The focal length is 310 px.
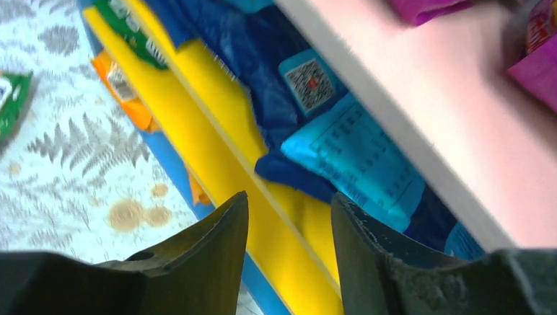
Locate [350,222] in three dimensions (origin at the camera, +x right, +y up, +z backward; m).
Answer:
(0.023, -0.021, -0.099)

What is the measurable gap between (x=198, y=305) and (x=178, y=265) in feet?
0.040

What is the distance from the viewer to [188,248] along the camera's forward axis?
0.267 ft

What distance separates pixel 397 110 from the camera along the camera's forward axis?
0.101m

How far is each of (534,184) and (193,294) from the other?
0.113 metres

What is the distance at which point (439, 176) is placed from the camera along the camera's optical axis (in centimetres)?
9.9

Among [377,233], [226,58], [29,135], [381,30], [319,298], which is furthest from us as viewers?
[29,135]

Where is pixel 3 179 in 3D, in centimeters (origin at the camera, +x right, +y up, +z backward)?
(-35.6, -2.8, -41.4)

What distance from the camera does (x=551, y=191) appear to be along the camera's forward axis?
0.103 m

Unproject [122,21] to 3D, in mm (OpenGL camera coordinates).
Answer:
(-187, 163, -379)

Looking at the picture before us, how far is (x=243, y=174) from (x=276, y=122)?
165 mm

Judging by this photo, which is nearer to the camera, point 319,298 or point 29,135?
point 319,298

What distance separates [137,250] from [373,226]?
408mm

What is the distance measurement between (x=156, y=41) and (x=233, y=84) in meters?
0.070

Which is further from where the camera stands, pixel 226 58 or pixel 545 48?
pixel 226 58

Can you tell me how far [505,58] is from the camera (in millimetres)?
126

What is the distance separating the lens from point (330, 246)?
0.207 meters

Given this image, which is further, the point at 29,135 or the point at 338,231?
the point at 29,135

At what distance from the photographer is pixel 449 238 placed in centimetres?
18.2

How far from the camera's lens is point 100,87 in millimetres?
502

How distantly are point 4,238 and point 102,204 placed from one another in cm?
10.9

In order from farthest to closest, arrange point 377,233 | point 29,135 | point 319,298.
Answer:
point 29,135
point 319,298
point 377,233

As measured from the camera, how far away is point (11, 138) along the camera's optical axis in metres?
0.436
